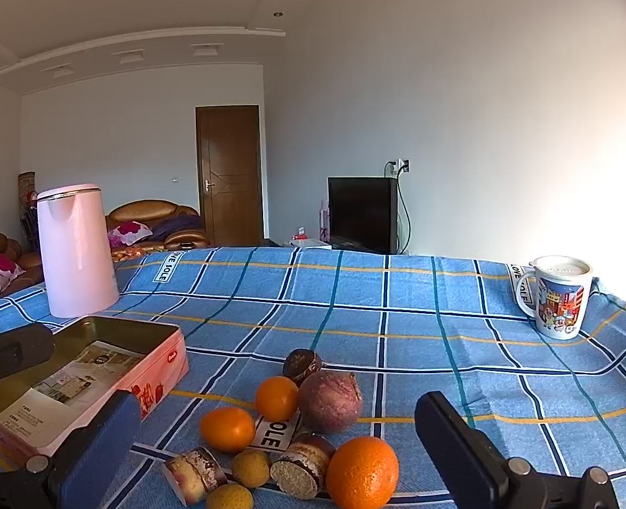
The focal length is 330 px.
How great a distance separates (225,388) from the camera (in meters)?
0.276

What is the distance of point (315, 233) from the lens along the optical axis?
317.4 cm

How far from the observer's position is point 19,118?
2935 millimetres

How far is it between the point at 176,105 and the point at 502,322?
15.104 feet

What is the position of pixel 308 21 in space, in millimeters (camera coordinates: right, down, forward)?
(30, -2324, 2689)

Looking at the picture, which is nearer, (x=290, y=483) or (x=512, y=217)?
(x=290, y=483)

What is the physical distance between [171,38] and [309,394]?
411.1cm

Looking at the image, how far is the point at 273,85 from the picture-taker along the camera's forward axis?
3909 mm

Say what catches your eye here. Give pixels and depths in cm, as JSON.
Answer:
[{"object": "fruits", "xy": [362, 473], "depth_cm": 14.6}]

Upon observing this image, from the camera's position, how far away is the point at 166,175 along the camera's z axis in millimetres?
4051

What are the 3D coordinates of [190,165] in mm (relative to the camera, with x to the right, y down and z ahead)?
(-1622, -1240, 4167)

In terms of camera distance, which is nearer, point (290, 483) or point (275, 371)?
point (290, 483)

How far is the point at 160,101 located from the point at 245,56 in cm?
129.0

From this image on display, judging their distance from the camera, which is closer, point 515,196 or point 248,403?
point 248,403

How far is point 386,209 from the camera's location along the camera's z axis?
68.57 inches

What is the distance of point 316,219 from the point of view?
3099 millimetres

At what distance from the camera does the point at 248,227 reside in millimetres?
4691

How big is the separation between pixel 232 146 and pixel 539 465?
15.467ft
